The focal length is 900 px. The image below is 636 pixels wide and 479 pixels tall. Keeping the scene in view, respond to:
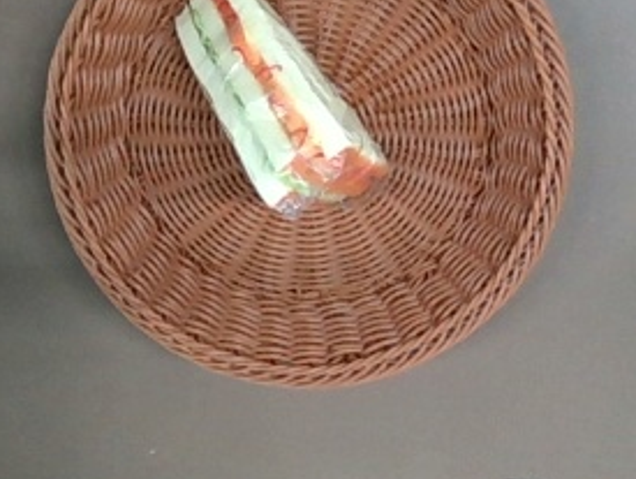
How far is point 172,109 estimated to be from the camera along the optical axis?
1.746 feet

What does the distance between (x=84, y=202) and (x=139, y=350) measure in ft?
0.40

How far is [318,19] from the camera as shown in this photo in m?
0.52

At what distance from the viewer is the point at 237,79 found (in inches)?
17.87

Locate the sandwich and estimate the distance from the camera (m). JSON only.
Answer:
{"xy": [271, 89], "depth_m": 0.444}

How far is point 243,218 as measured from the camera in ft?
1.81

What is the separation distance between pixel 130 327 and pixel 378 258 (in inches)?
6.57

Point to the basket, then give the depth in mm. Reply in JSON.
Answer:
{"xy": [445, 220], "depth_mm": 551}

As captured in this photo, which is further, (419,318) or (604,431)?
(604,431)

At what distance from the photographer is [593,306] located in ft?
1.91

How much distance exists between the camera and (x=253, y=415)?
0.60m

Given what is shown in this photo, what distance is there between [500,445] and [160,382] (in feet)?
0.76

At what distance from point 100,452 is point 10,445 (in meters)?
0.06

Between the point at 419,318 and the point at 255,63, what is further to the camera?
the point at 419,318

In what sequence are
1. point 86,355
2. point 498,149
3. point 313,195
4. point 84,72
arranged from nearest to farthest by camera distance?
point 313,195 → point 84,72 → point 498,149 → point 86,355

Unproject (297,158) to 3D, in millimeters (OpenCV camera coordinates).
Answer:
(-10, -39, 425)

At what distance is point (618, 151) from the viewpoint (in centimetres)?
55.5

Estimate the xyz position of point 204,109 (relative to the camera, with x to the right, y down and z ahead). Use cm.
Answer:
(-6.7, -7.7, 52.7)

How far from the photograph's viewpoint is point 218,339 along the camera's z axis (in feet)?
1.77
